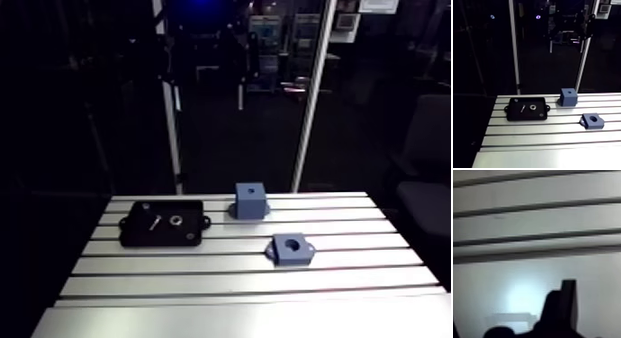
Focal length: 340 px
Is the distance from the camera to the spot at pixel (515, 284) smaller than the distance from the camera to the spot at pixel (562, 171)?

No.

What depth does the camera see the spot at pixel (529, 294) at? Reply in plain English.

Seen from the camera, the spot at pixel (529, 294) lies at a depth of 57 centimeters.

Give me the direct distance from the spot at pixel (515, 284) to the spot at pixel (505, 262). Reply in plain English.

The spot at pixel (515, 284) and the spot at pixel (505, 262) are 4 centimeters apart.

